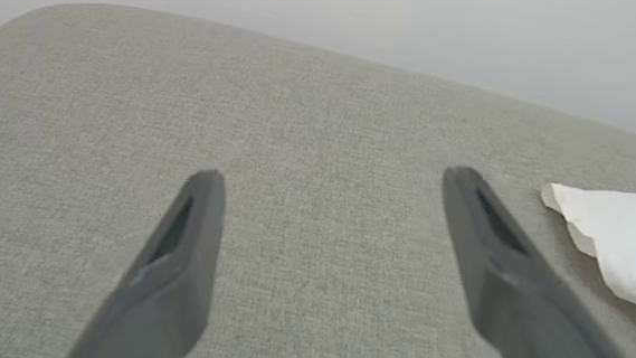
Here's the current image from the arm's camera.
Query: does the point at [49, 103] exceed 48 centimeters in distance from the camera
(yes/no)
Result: no
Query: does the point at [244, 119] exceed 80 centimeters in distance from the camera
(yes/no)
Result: no
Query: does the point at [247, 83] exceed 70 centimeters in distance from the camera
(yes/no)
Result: no
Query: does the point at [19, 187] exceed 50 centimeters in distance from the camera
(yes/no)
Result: no
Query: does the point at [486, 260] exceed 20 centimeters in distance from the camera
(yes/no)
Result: no
